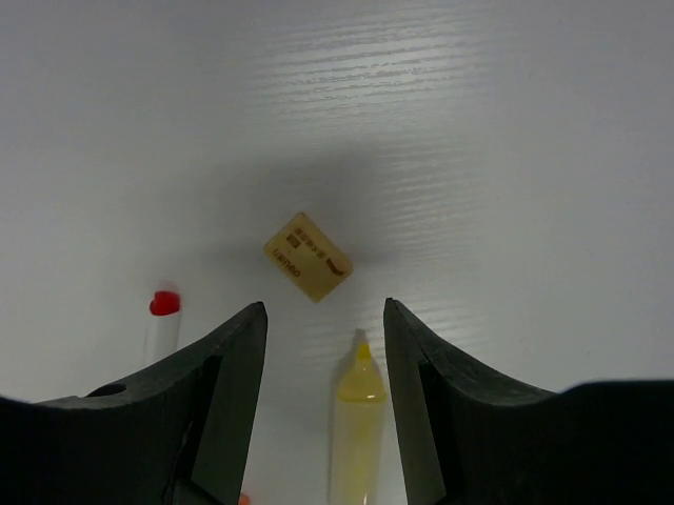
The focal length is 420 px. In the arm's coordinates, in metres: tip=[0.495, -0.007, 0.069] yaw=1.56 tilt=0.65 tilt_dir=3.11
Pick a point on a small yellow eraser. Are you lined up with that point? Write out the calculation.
Small yellow eraser: at (300, 249)
Spot straight below the gripper: (326, 279)
Error right in the image ≈ -0.011 m
Error up in the image ≈ 0.014 m
Image right, in the arm's axes = (cos(yaw), sin(yaw)) = (cos(1.56), sin(1.56)) = (0.011, 1.000)
Image up, in the arm's axes = (-sin(yaw), cos(yaw)) = (-1.000, 0.011)
Move = error right × image right + error up × image up = -0.011 × (0.011, 1.000) + 0.014 × (-1.000, 0.011) = (-0.014, -0.011) m
Target = tip + move = (0.495, -0.007) + (-0.014, -0.011) = (0.481, -0.018) m
Distance to move = √((-0.014)² + (-0.011)²) = 0.018 m
Lined up (within 0.02 m)? 0.018 < 0.02, so yes
